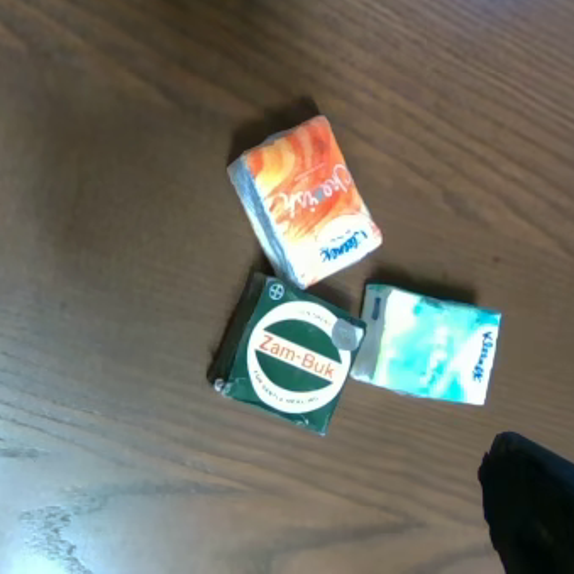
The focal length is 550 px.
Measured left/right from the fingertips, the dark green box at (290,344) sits 38 millimetres right.
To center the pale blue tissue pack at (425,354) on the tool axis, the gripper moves 111 millimetres right and 94 millimetres down.
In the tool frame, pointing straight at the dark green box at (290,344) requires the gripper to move down.
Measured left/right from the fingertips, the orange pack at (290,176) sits 37 millimetres right.
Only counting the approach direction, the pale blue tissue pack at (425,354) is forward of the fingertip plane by 169 millimetres.
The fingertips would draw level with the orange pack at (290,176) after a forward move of 188 millimetres.
